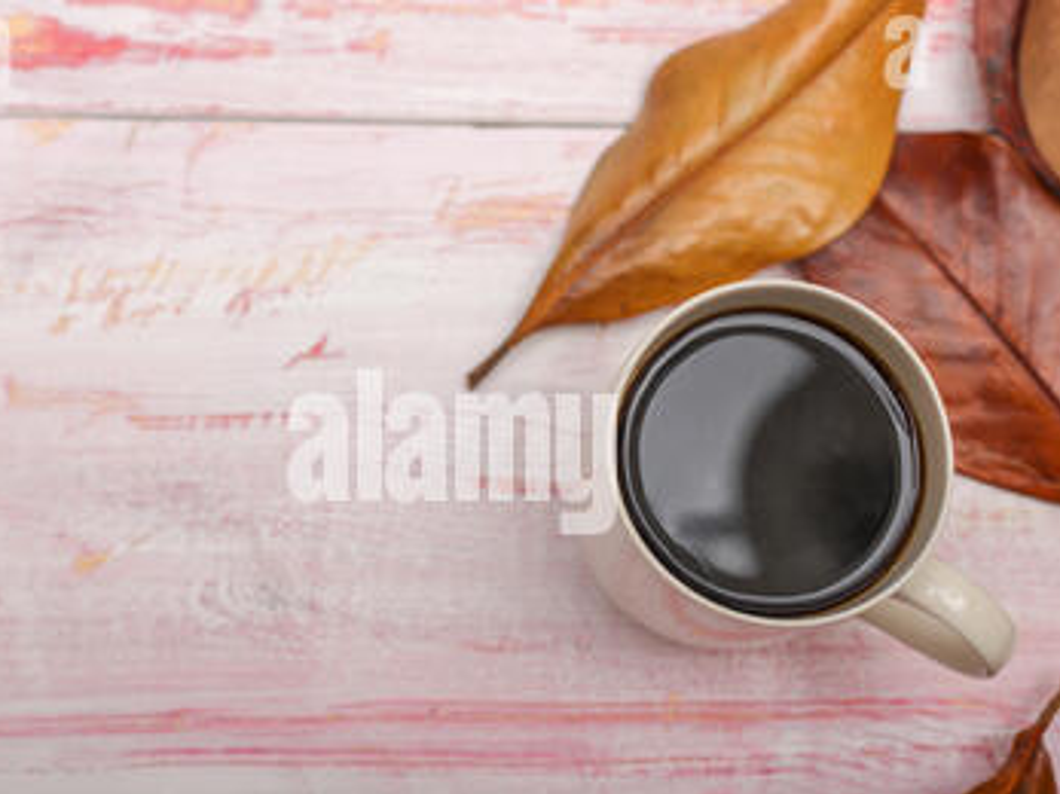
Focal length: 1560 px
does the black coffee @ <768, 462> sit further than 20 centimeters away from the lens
yep
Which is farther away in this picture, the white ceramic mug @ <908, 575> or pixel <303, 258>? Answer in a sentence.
Pixel <303, 258> is farther.
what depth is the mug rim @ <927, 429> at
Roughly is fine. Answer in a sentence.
I'd estimate 38 centimeters.
